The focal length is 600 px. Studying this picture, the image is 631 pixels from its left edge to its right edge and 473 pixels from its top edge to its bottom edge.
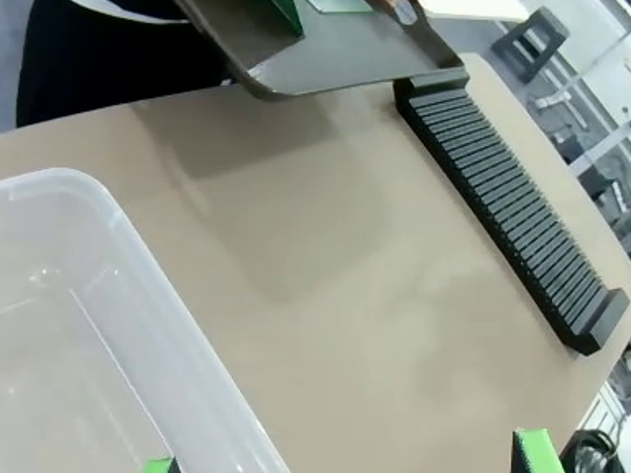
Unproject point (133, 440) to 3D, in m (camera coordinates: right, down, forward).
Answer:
(-0.139, 0.155, 0.422)

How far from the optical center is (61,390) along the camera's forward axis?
0.41 m

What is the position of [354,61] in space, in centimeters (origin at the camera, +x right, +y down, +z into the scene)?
(4.3, -19.4, 64.2)

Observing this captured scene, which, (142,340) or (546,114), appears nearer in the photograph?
(142,340)

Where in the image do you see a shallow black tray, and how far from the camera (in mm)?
[322, 53], 612 mm

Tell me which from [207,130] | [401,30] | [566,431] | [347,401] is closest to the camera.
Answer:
[347,401]

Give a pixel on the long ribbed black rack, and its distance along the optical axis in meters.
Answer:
(511, 202), 0.867 meters

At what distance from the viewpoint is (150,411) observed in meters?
0.44

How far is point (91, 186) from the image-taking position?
0.40 meters

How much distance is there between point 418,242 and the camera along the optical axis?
72.7cm

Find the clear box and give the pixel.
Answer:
[45,383]

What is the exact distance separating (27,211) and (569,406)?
68.8cm

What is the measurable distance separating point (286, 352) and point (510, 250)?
1.360ft

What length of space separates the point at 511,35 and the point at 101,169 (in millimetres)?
3620

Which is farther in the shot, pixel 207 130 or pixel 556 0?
pixel 556 0

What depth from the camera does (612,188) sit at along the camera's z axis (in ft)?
9.37

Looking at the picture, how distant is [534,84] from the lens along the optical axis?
3720mm

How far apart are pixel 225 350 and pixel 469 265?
382mm

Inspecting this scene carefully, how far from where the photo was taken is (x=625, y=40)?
11.175 ft

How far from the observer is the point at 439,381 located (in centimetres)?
62.5
